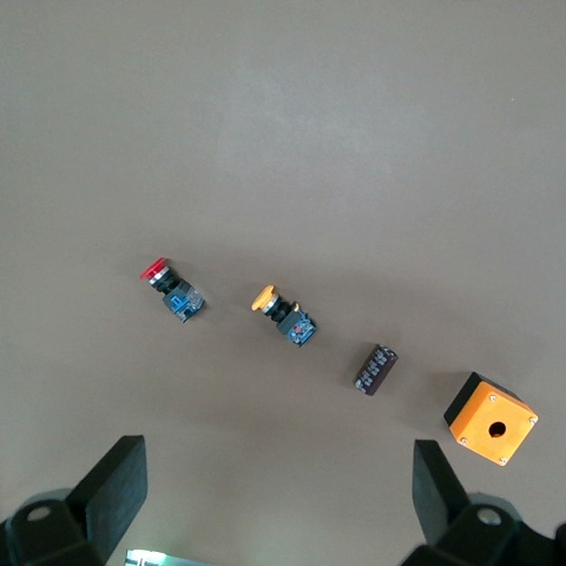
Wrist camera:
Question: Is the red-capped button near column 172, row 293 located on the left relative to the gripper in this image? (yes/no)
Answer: Yes

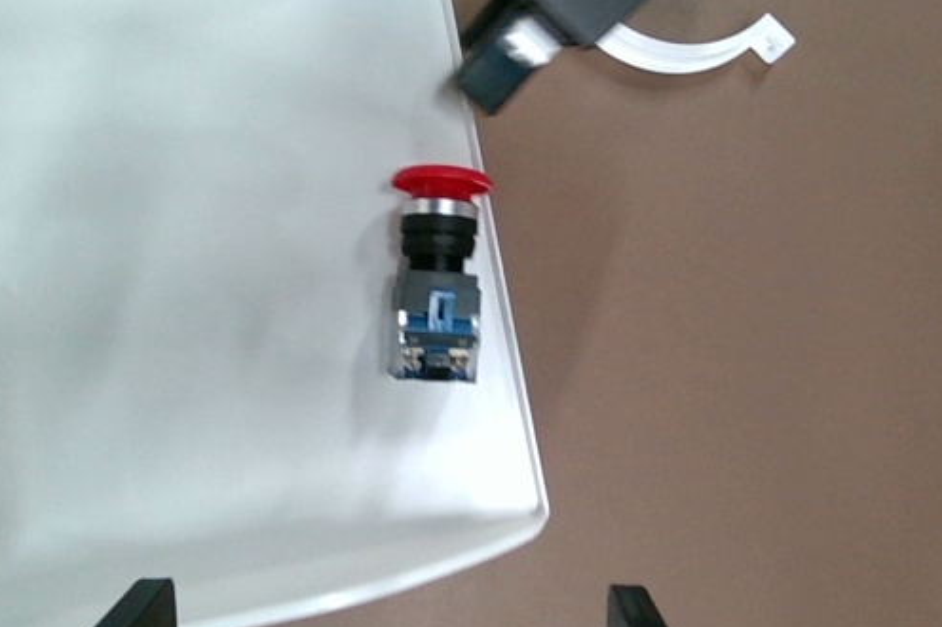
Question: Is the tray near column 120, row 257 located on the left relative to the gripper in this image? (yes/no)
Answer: Yes

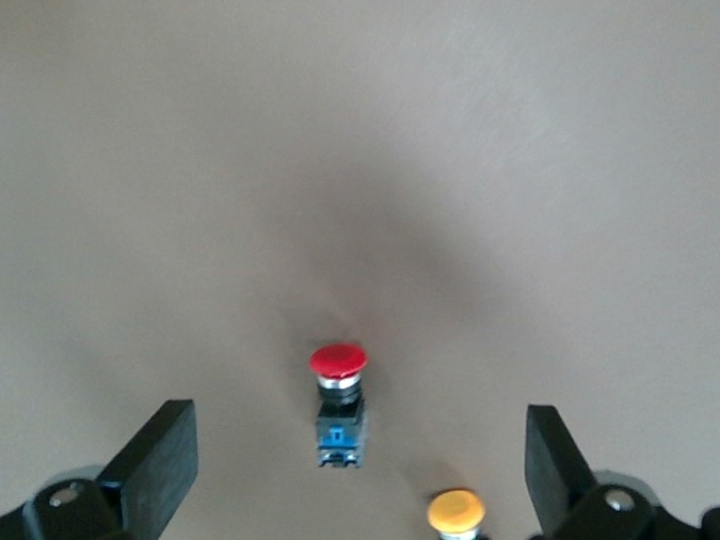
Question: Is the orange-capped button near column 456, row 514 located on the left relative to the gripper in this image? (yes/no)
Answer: No

